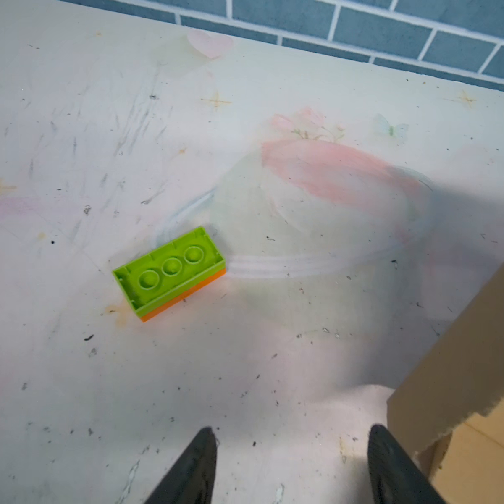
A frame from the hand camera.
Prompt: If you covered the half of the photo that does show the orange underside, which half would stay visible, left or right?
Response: right

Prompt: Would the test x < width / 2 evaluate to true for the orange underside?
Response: yes

